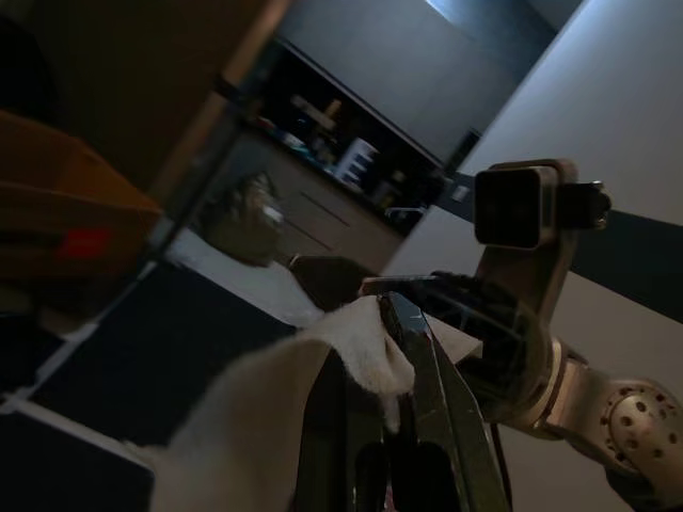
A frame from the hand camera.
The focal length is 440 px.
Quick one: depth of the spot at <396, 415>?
2.7 in
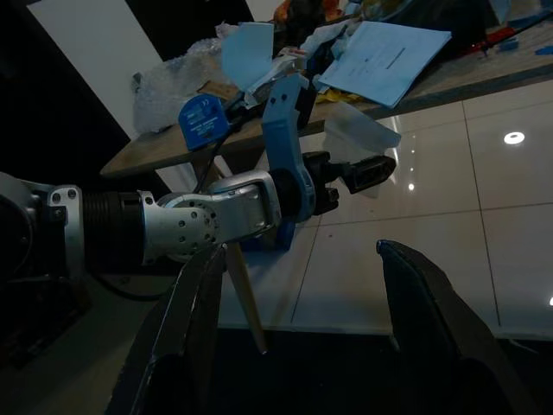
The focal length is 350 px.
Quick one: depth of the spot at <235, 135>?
20.9 in
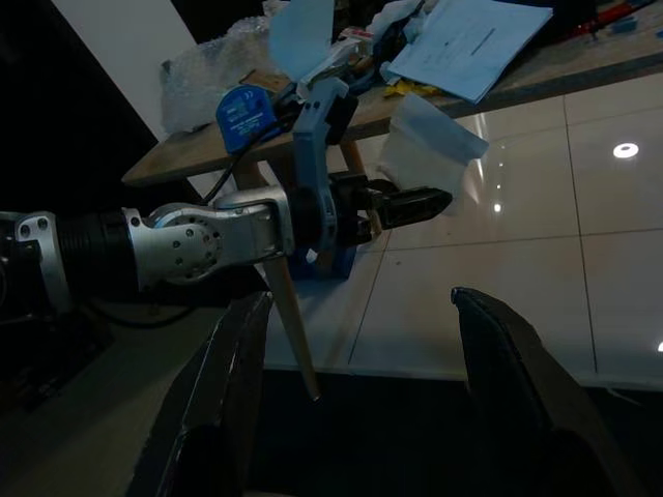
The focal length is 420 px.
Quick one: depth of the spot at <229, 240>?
11.3 in
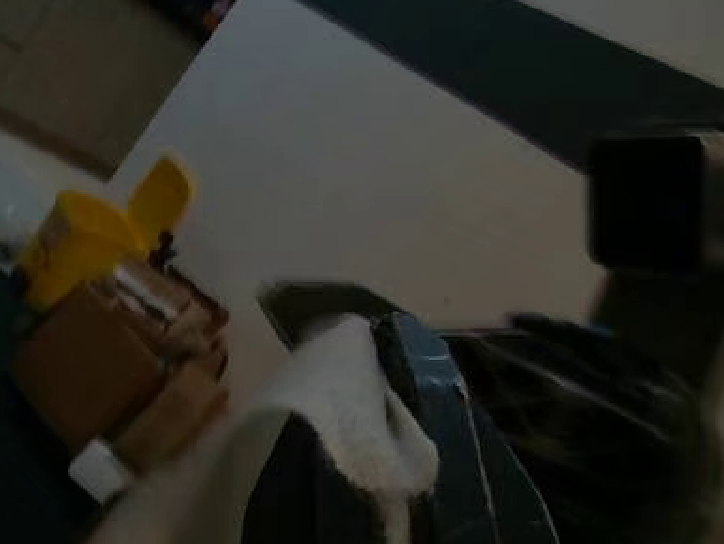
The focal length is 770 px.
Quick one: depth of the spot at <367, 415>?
3.0 in
